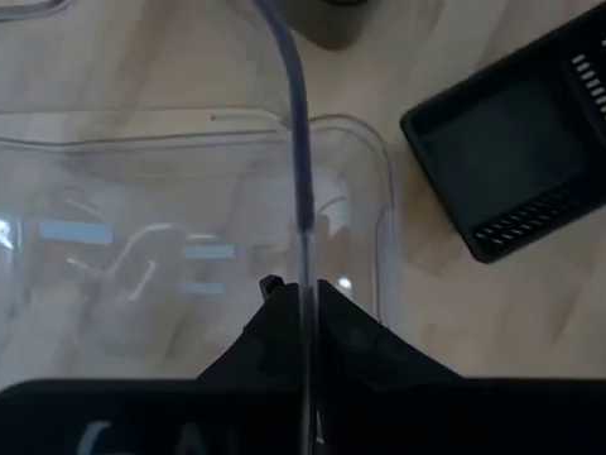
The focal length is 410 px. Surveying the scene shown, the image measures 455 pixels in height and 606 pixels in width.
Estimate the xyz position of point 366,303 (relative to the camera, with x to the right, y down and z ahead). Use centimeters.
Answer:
(5.0, 6.1, 33.1)

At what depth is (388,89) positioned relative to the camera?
33.8cm

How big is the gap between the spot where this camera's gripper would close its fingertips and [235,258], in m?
0.214

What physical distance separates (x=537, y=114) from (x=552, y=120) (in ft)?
0.040

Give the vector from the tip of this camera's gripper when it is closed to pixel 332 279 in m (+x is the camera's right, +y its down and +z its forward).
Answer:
(0.022, 0.023, 0.226)

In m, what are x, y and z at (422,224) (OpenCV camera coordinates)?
(0.094, -0.002, 0.334)

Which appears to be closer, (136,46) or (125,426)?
(125,426)

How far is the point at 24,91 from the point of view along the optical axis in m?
0.325

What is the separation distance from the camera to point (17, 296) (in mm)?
317

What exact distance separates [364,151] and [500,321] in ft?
0.567

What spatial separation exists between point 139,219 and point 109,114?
0.091 meters

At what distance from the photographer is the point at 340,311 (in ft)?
0.279

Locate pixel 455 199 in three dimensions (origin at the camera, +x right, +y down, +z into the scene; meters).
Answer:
(0.118, -0.022, 0.329)

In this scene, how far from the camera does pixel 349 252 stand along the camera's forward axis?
0.330 meters

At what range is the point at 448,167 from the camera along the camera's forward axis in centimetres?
33.0

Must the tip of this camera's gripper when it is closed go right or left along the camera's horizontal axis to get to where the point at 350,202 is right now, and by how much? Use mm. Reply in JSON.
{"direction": "right", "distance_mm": 36}

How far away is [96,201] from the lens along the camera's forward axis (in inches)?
12.48

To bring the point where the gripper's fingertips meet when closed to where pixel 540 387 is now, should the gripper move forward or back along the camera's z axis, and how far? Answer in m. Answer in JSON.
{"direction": "back", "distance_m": 0.073}

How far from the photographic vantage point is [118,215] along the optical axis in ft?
1.039

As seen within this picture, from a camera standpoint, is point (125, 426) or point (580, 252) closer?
point (125, 426)

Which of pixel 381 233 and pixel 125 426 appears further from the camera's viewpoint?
pixel 381 233

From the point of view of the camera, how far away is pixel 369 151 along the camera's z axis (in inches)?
13.28

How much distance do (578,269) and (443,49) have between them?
0.204m

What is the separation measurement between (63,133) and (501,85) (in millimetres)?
348
